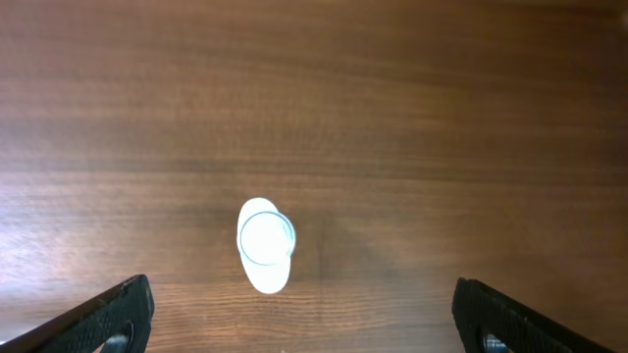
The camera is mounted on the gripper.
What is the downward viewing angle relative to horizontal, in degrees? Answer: 71°
